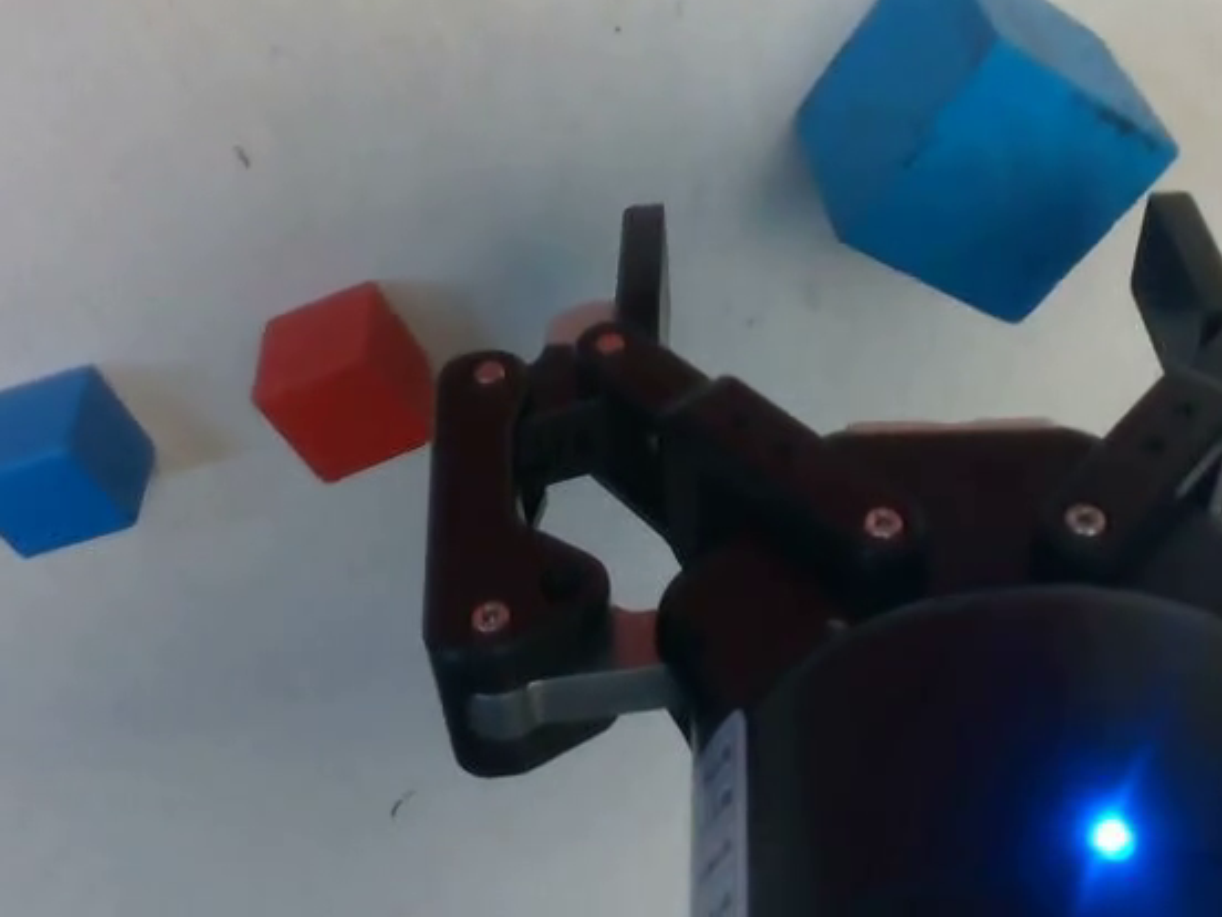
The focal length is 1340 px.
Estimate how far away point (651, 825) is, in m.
0.48
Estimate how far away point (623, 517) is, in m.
0.38
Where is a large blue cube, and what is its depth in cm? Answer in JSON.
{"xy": [979, 125], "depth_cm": 24.4}
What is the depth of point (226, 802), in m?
0.44
